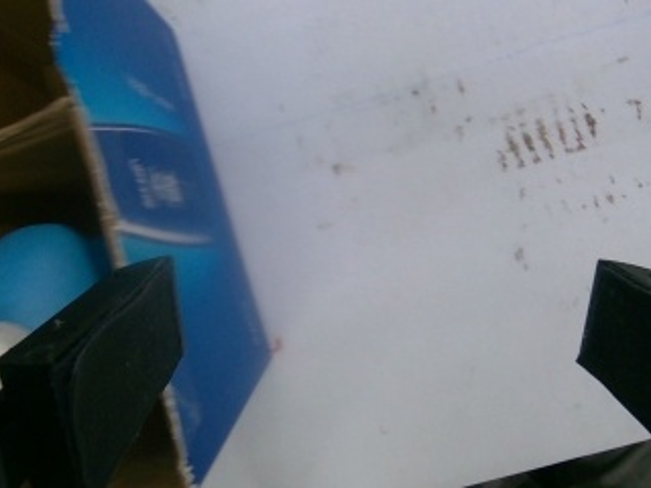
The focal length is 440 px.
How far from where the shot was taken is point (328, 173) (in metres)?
0.316

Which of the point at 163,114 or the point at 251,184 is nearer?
the point at 163,114

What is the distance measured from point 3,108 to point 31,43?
0.051 meters

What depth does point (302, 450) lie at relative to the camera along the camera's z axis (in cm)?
33.6

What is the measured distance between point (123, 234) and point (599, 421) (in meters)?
0.350

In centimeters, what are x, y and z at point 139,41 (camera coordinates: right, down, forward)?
(-10.0, -10.9, 24.0)

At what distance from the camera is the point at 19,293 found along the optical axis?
0.551 ft

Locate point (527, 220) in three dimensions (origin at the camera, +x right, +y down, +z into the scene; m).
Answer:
(0.145, -0.017, 0.312)

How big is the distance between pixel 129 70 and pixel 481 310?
268 mm

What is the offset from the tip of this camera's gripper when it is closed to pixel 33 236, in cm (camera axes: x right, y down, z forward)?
(-13.0, -1.0, 6.6)

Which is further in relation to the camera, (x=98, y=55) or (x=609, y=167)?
(x=609, y=167)

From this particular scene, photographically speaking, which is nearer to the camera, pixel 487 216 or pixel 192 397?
pixel 192 397

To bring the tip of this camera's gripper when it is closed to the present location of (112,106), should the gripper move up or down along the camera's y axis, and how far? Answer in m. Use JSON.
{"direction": "up", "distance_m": 0.064}

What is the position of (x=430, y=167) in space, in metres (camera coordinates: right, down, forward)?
(0.075, -0.054, 0.312)

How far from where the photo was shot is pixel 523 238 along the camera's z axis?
0.314 m

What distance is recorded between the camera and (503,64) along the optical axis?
0.303m

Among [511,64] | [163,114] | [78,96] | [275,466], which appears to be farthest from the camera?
[275,466]

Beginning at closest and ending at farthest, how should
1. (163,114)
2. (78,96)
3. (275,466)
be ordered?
(78,96)
(163,114)
(275,466)

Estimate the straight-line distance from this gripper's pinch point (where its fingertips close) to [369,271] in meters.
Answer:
0.209

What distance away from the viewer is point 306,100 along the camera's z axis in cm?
31.2

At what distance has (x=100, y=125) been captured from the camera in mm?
169

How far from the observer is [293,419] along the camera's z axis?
1.095 feet

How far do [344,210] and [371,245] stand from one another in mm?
31

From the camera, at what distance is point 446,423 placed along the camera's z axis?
12.95 inches

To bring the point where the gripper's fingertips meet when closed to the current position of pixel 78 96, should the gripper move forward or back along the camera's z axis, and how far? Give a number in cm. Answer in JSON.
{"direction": "forward", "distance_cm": 4.5}

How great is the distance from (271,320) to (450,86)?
211 mm

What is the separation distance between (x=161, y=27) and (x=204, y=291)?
0.181m
